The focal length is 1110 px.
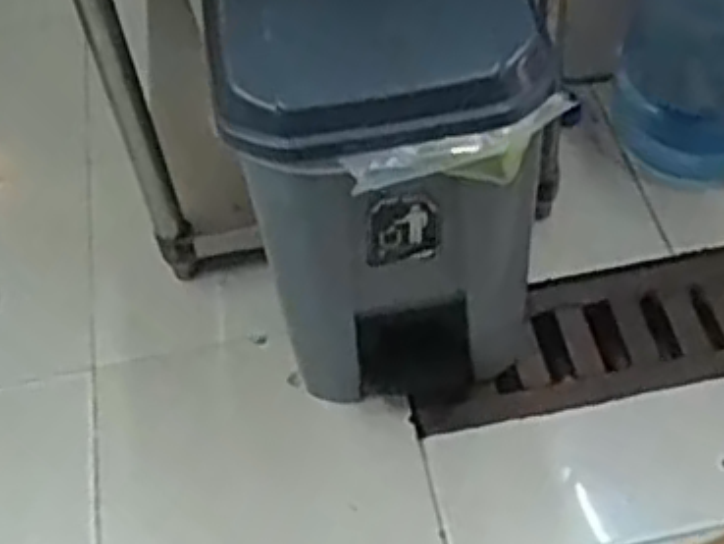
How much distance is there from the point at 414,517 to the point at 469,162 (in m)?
0.463

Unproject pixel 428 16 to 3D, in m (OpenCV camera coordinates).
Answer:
(0.063, -0.241, 1.050)

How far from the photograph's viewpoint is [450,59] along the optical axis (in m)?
1.028

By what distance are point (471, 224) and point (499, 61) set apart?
325mm

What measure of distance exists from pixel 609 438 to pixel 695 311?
243 mm

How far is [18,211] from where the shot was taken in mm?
1702

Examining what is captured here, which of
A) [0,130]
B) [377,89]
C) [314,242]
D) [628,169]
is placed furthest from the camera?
[0,130]

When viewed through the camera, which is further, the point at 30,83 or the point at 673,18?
the point at 30,83

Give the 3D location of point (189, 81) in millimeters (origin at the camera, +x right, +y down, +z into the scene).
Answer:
(-262, -289, 1696)

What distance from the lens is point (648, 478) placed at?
1.286 metres

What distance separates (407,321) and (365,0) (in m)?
0.377

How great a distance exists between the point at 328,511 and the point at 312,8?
56.5cm

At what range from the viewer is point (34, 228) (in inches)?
66.40

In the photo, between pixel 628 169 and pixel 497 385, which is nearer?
pixel 497 385

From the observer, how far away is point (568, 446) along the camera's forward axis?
130.9 cm

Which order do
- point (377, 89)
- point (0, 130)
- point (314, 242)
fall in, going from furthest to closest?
point (0, 130) → point (314, 242) → point (377, 89)

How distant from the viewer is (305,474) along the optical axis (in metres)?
1.312

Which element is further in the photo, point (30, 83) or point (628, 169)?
point (30, 83)

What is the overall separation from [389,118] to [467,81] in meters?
0.080

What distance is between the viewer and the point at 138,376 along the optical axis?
142.1cm

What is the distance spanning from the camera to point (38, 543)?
4.359ft

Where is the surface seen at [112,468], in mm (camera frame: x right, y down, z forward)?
(-302, 238, 1352)

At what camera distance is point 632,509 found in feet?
4.178
